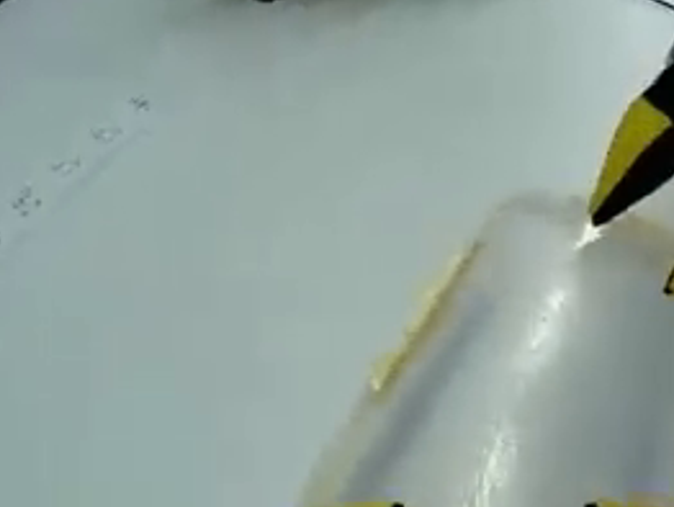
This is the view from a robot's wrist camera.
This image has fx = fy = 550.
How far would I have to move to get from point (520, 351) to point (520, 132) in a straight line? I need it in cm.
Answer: About 18.2 cm.
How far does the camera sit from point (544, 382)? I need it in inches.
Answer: About 9.1 in.
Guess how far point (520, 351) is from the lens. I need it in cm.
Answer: About 24.4 cm.
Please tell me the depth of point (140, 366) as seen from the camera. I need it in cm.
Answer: About 25.5 cm.
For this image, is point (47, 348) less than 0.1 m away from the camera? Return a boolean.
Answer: False
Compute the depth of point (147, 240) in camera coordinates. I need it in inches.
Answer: About 12.3 in.
